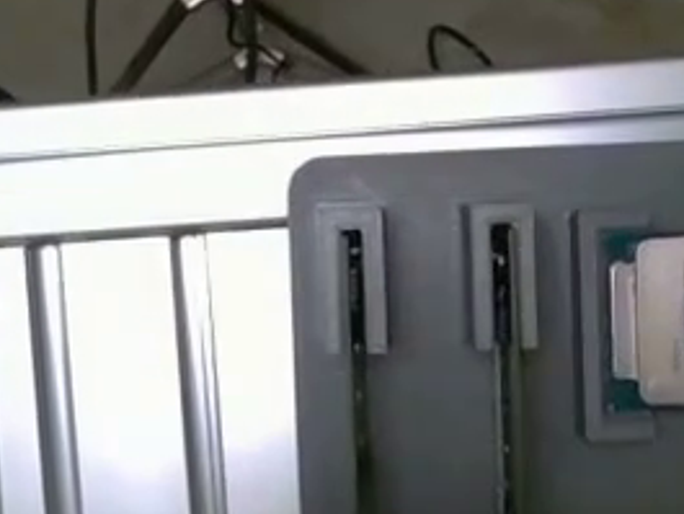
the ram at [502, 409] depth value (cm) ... 26.1
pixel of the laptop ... Not in frame
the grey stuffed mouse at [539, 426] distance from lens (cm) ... Not in frame
